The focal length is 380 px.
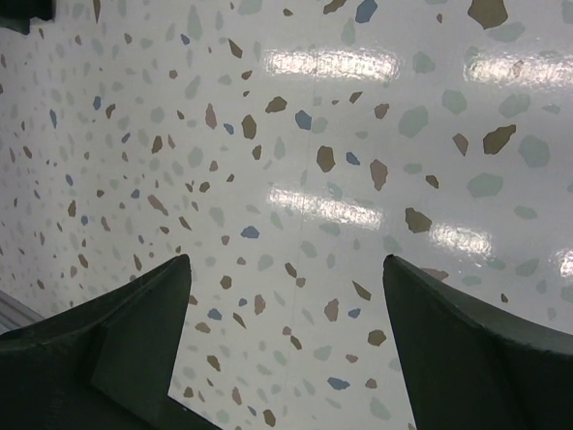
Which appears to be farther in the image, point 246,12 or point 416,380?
point 246,12

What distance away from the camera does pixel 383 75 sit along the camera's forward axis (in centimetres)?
24.3

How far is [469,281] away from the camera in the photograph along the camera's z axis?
24.3cm

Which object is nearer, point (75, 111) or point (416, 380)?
point (416, 380)

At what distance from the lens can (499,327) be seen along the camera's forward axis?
0.076 m

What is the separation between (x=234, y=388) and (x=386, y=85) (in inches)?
12.48

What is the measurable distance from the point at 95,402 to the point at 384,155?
0.218 m

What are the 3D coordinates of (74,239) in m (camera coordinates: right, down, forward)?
(-0.269, 0.031, 0.480)

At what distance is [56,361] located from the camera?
0.222 ft

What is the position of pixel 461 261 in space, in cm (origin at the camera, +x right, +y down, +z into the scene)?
(11.2, 3.0, 24.3)

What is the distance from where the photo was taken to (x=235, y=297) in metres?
0.354

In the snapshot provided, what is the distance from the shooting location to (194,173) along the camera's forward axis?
0.347 meters

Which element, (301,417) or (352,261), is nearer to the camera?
(352,261)

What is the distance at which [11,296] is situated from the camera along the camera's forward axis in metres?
0.622

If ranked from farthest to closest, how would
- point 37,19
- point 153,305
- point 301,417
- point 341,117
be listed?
point 37,19 > point 301,417 > point 341,117 > point 153,305

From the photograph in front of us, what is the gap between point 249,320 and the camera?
352 millimetres

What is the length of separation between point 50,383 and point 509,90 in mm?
240

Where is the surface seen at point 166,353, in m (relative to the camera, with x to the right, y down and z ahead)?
(-0.038, 0.045, 0.121)

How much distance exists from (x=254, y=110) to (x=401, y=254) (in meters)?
0.155

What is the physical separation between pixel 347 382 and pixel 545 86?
0.249 metres

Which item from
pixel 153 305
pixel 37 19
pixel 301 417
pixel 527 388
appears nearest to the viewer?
pixel 527 388

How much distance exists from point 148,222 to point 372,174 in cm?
24.5

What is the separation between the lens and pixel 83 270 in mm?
484
